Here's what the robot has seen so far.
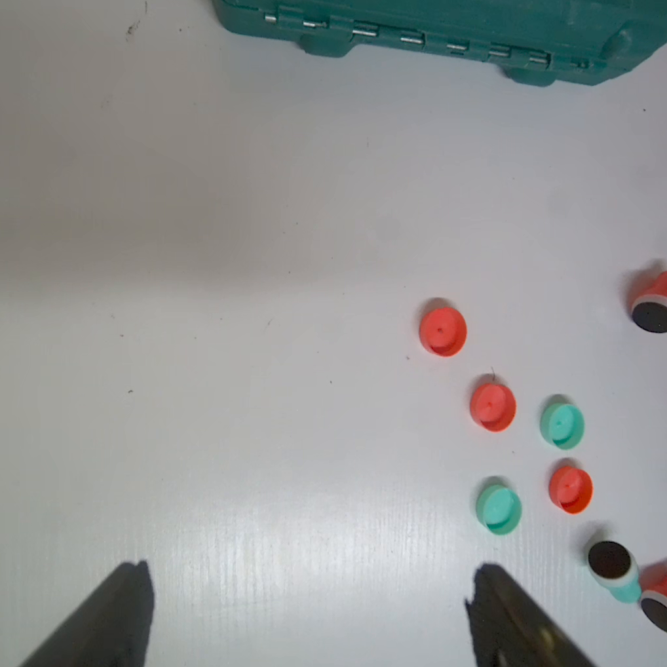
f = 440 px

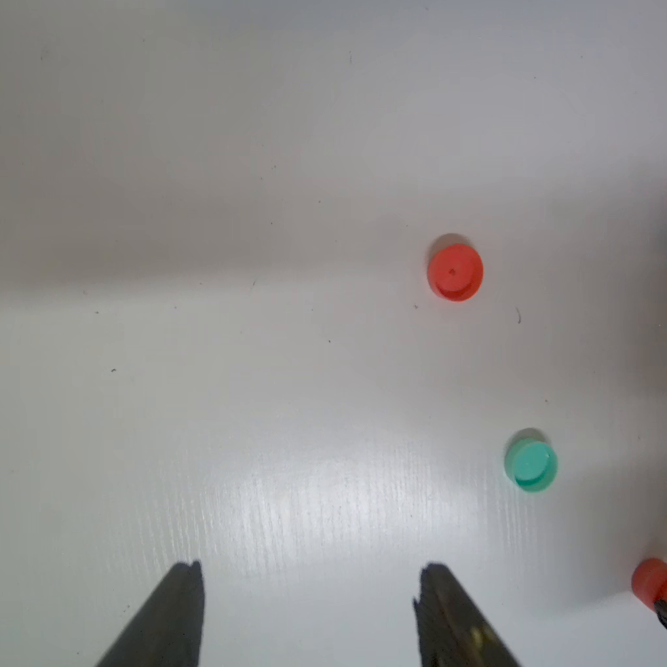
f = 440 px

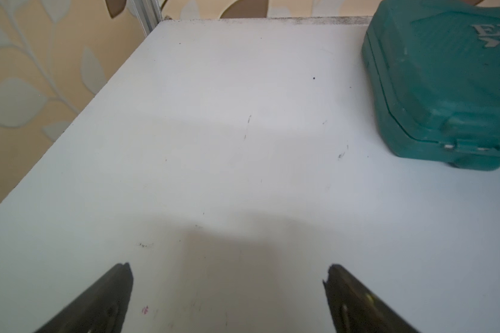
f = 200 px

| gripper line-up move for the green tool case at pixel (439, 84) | right by 155 millimeters / up by 69 millimeters |
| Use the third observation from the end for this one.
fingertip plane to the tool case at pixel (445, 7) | 182 millimeters |
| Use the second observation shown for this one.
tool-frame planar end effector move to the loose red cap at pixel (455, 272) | right by 72 millimeters / up by 17 millimeters |
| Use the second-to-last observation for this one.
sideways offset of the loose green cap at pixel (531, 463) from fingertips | right by 119 millimeters |
